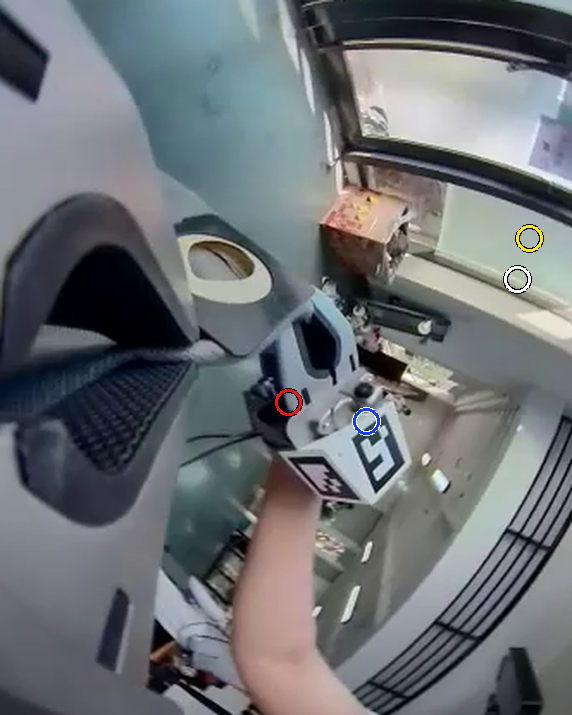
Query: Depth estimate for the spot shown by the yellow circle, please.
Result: approximately 107.8 cm
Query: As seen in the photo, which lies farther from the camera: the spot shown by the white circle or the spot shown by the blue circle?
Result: the spot shown by the white circle
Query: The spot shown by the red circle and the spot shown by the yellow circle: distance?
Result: approximately 185.5 cm
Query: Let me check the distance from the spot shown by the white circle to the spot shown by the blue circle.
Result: approximately 201.5 cm
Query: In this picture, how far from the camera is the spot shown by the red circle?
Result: approximately 20.4 cm
